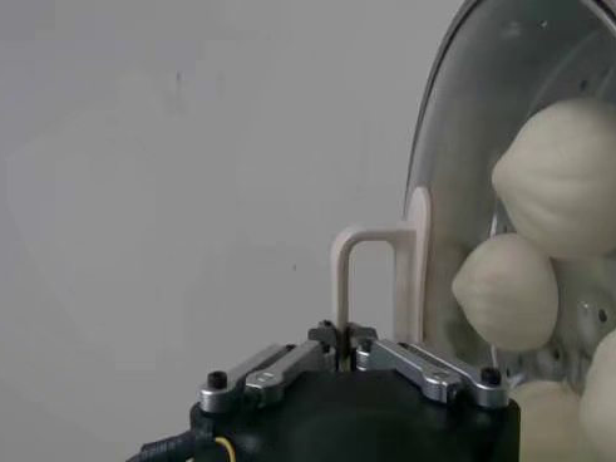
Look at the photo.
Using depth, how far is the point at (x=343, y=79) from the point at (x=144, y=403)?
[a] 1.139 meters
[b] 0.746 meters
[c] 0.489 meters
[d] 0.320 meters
c

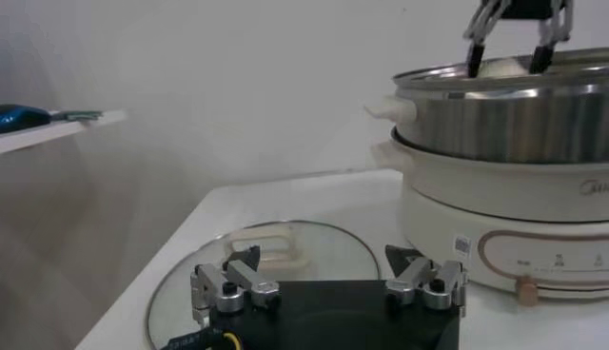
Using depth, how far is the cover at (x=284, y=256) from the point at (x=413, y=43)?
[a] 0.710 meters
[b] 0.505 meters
b

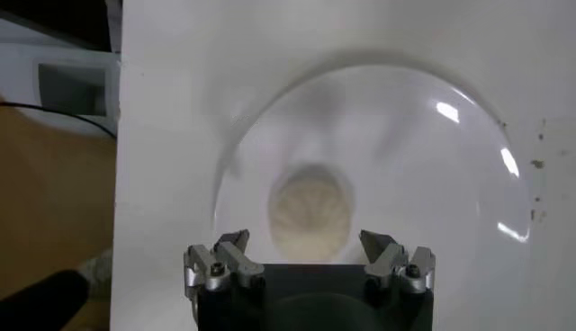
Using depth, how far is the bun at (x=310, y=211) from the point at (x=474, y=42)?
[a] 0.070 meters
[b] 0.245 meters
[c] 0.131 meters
b

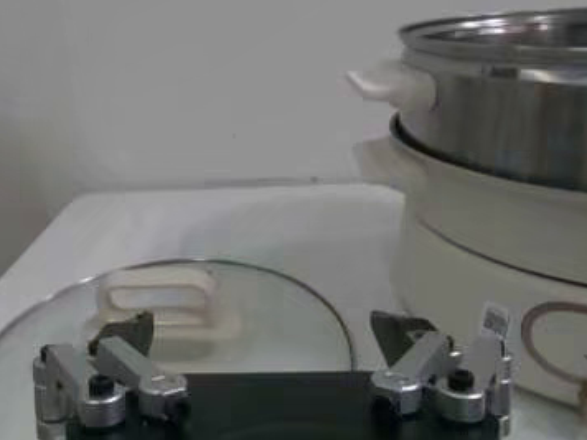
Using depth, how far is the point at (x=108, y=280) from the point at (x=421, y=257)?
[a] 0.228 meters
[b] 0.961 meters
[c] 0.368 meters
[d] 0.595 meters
a

